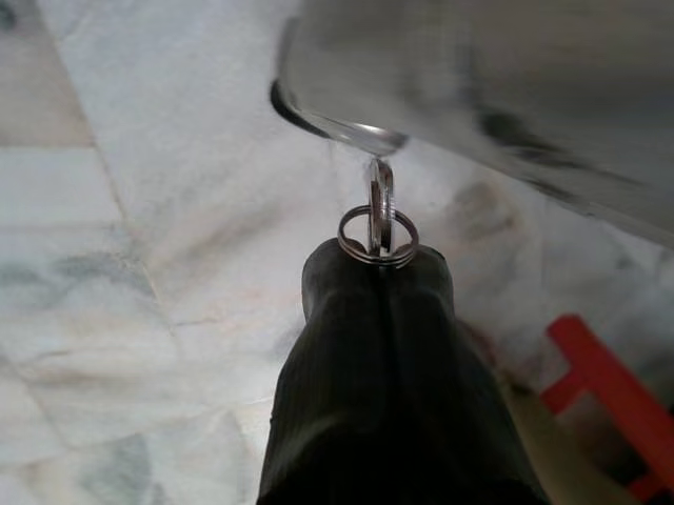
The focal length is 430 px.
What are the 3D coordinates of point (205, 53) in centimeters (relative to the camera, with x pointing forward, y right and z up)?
(55.2, -17.3, 26.4)

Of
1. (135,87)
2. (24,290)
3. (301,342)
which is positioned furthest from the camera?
(24,290)

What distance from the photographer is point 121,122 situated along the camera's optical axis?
0.575m

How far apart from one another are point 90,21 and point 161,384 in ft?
1.841

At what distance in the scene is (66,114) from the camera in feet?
1.858

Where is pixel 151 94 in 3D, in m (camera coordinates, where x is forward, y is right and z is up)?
(0.565, -0.250, 0.215)

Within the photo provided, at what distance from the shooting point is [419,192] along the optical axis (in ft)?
2.140

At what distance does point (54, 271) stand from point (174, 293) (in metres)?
0.178

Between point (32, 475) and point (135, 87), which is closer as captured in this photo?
point (135, 87)

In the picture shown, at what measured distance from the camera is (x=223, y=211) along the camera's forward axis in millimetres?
633

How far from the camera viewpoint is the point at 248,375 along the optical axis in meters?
0.749

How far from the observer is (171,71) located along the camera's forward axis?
55.6 centimetres

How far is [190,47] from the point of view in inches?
21.57

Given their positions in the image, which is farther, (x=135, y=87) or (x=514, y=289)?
(x=514, y=289)

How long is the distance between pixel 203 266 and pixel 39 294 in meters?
0.258

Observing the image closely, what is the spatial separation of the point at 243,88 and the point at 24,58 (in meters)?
0.274

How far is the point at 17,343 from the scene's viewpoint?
69.0cm

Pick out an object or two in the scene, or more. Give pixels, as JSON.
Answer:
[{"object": "silver key ring", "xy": [378, 230]}]
